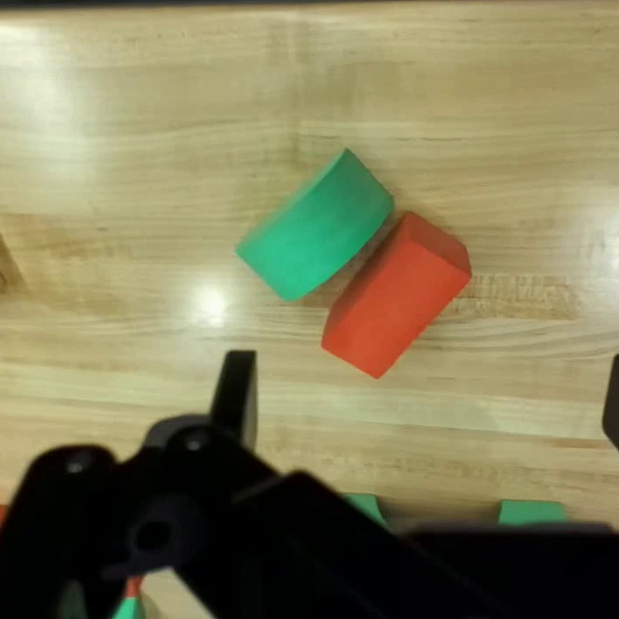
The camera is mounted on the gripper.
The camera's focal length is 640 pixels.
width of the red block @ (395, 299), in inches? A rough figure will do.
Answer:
It's about 2 inches across.
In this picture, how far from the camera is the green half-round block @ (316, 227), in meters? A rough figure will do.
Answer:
Around 0.30 meters.
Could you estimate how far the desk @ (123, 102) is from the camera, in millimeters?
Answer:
I'd say 322 millimeters.
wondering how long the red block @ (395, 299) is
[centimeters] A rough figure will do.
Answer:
It comes to about 8 centimeters.
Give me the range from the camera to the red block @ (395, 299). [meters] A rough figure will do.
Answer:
The depth is 0.31 meters.
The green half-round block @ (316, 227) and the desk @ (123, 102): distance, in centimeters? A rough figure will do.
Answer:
It's about 12 centimeters.
